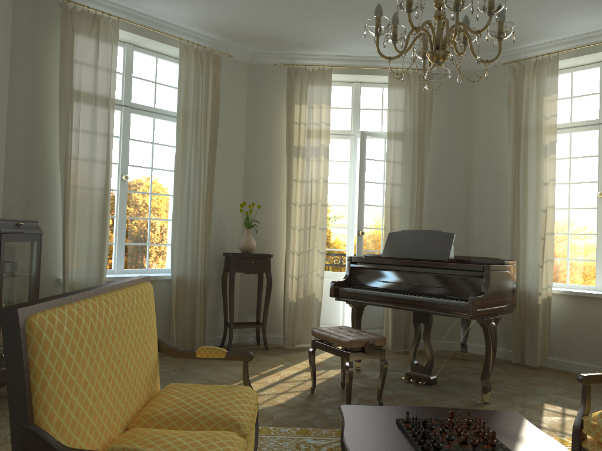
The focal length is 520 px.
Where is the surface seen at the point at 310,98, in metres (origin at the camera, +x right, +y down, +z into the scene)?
(0.11, -1.55, 6.34)

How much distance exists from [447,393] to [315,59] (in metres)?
4.17

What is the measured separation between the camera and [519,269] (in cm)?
587

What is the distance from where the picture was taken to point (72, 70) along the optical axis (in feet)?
15.8

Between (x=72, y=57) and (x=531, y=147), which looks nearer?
(x=72, y=57)

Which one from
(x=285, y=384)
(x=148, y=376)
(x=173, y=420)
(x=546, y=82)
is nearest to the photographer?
(x=173, y=420)

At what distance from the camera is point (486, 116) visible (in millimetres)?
6374

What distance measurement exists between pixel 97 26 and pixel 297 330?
3937 millimetres

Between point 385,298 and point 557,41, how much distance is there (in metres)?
3.53

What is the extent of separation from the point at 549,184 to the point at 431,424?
13.8 feet

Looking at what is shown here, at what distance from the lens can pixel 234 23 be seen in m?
5.60

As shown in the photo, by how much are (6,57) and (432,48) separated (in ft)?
12.6

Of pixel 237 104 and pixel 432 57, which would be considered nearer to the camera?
pixel 432 57

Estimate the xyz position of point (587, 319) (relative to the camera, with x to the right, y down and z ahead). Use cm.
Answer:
(301, 99, 548)

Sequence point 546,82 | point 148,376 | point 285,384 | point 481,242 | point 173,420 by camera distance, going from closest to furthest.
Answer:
point 173,420 → point 148,376 → point 285,384 → point 546,82 → point 481,242

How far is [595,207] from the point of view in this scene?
18.9ft

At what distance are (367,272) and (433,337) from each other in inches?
74.9

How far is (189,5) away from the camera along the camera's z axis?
5.20 metres

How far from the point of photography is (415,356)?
16.5 feet

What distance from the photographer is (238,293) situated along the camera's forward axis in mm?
6460

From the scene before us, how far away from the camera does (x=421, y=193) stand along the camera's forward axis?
20.6ft

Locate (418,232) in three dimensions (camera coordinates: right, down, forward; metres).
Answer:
(1.11, 0.07, 4.91)

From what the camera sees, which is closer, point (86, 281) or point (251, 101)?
point (86, 281)
